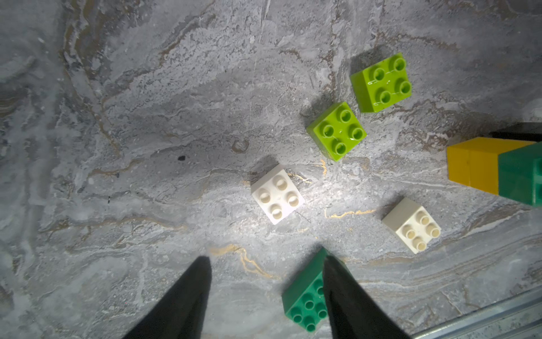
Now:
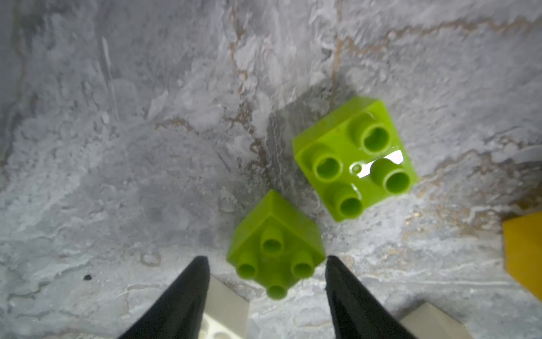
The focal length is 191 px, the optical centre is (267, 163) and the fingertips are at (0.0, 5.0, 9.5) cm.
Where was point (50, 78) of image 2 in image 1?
[229, 9]
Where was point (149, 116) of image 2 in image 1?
[278, 45]
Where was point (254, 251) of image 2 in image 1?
[336, 118]
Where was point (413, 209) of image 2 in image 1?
[402, 129]
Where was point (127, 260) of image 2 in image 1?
[222, 144]
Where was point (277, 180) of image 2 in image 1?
[337, 98]
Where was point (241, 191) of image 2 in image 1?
[316, 102]
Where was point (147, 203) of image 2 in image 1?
[255, 100]
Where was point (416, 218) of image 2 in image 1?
[402, 135]
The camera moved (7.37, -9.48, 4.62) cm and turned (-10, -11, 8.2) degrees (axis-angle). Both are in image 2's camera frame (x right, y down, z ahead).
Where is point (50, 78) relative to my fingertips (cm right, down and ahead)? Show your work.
In image 1: (229, 9)
Lens distortion: small
Corrected for the turn = (229, 9) rotated by (10, 11, -8.2) degrees = (236, -43)
Shift in x = 236 − 50 = 186 px
Pixels from centre = 236 − 267 = -31 px
Depth = (focal length × move right − pixels from centre × move ahead) ÷ shift = (191 × 7.37 − (-31) × 4.62) ÷ 186 = (1407.67 − (-143.22)) ÷ 186 = 1550.89 ÷ 186 = 8.3 cm
Right of the camera ≈ -9.5 cm
Down from the camera ≈ -3.4 cm
Offset = (right, down, depth) − fingertips = (-9.5, -3.4, 8.3) − (0.0, 5.0, 9.5) = (-9.5, -8.4, -1.2) cm
Between the fingers? no
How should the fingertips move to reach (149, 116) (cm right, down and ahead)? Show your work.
In image 1: (278, 45)
Lens distortion: small
Corrected for the turn = (278, 45) rotated by (10, 11, -8.2) degrees = (297, -14)
Shift in x = 297 − 149 = 148 px
Pixels from centre = 297 − 267 = 30 px
Depth = (focal length × move right − pixels from centre × move ahead) ÷ shift = (191 × 7.37 − 30 × 4.62) ÷ 148 = (1407.67 − 138.6) ÷ 148 = 1269.07 ÷ 148 = 8.6 cm
Right of the camera = (x − centre x) × depth ÷ focal length = (149 − 267) × 8.6 ÷ 191 = -5.3 cm
Down from the camera = (y − centre y) × depth ÷ focal length = (116 − 163) × 8.6 ÷ 191 = -2.1 cm
Offset = (right, down, depth) − fingertips = (-5.3, -2.1, 8.6) − (0.0, 5.0, 9.5) = (-5.3, -7.1, -0.9) cm
Between the fingers? no
